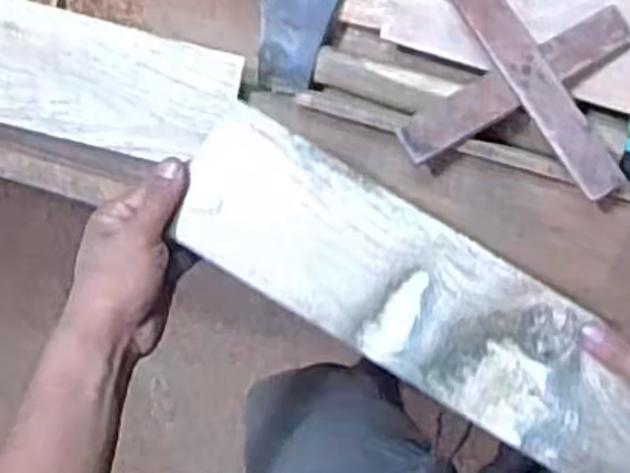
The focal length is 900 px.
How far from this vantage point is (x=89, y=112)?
2.616 feet

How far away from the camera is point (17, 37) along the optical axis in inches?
31.17

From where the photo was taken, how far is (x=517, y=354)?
615mm

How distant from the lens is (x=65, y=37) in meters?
0.786

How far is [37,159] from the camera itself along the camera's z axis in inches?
34.63

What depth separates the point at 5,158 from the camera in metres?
0.883

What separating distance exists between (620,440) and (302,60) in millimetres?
433

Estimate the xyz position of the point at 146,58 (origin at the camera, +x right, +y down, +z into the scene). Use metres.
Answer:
(-0.140, -0.151, 0.781)

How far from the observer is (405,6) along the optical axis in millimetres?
774

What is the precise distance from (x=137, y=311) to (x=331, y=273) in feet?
0.429

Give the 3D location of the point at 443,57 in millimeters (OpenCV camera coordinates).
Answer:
(112, -156, 765)

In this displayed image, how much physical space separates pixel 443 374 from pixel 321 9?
14.37 inches

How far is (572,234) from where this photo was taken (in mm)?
757

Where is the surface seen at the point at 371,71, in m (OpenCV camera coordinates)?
(0.053, -0.151, 0.811)

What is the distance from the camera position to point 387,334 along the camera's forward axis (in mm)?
625

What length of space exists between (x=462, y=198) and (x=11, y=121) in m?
0.398

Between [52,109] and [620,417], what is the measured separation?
1.746 ft
